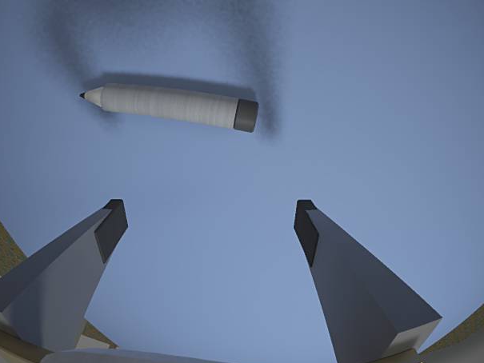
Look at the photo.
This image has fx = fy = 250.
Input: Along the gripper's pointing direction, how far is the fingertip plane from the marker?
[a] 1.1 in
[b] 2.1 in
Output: a
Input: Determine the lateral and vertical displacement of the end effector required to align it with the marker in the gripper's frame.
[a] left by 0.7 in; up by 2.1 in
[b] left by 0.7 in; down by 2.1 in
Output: a
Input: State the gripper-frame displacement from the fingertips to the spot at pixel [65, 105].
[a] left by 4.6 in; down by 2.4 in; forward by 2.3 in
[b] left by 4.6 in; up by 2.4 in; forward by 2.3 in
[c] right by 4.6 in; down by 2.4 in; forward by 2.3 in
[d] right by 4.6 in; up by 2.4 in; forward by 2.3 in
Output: b
